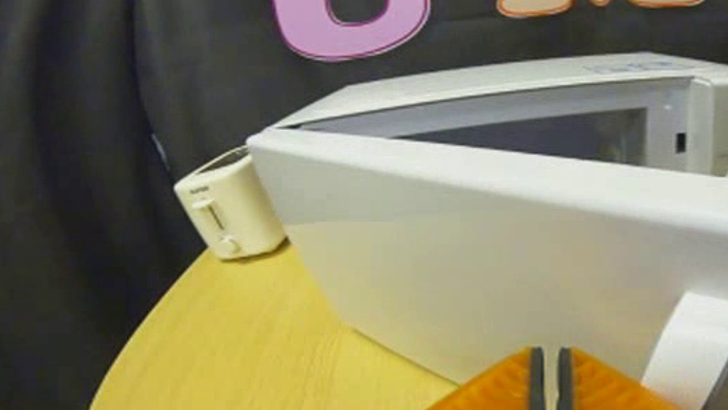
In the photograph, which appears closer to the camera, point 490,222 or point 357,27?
point 490,222

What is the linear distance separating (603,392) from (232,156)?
698 millimetres

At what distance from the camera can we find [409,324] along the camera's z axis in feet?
0.94

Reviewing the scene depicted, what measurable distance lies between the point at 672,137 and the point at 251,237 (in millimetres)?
552

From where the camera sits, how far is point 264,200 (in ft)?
2.13

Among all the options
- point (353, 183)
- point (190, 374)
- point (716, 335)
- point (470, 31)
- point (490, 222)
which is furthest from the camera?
point (470, 31)

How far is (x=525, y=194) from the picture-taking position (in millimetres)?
139

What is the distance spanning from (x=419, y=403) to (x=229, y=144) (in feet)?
2.06

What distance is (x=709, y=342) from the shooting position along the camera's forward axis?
90mm

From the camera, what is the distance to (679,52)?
1.794ft

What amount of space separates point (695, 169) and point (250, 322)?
18.99 inches

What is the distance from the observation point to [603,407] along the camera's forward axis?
0.296 ft

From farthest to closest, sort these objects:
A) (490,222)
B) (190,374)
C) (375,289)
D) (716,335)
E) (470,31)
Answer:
(470,31), (190,374), (375,289), (490,222), (716,335)

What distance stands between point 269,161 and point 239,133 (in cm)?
51.9

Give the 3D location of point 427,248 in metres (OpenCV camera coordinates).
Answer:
(0.029, 0.023, 0.205)

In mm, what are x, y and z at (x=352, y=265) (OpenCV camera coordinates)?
(-9, 44, 292)

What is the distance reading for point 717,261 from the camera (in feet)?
0.31

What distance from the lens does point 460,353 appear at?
10.20 inches

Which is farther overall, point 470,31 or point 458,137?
point 470,31

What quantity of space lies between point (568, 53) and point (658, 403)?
2.137 feet

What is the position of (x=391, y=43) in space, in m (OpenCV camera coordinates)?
(0.026, -0.278, 0.653)

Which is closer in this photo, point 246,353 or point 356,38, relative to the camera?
point 246,353

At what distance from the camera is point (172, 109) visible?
77.2 cm
